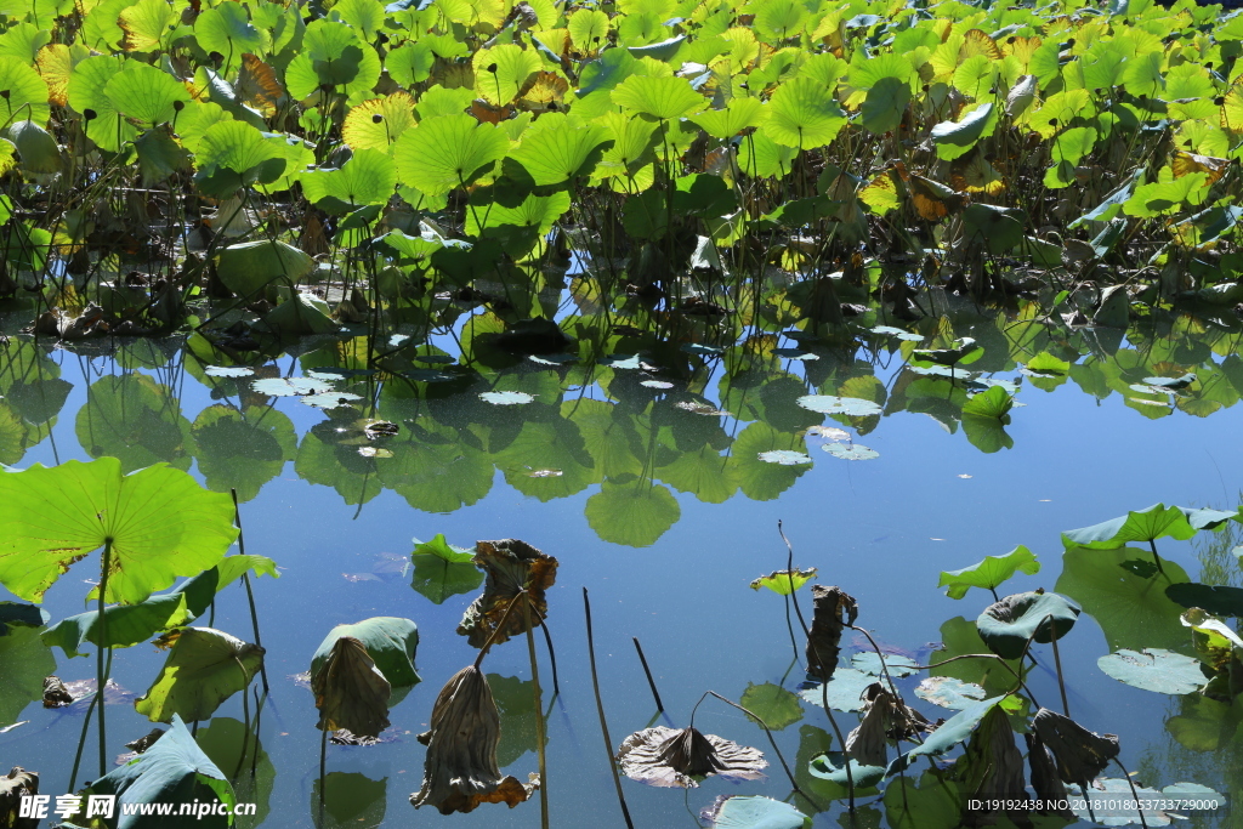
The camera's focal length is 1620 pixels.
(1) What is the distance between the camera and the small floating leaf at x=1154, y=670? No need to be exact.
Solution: 361 centimeters
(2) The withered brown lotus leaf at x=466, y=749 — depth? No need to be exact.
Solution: 299 centimeters
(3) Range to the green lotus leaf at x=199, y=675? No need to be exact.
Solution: 324 centimeters
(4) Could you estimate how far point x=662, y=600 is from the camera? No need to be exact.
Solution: 397 centimeters
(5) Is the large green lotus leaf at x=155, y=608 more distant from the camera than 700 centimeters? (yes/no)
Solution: No
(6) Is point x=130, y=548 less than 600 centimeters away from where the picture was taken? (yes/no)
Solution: Yes
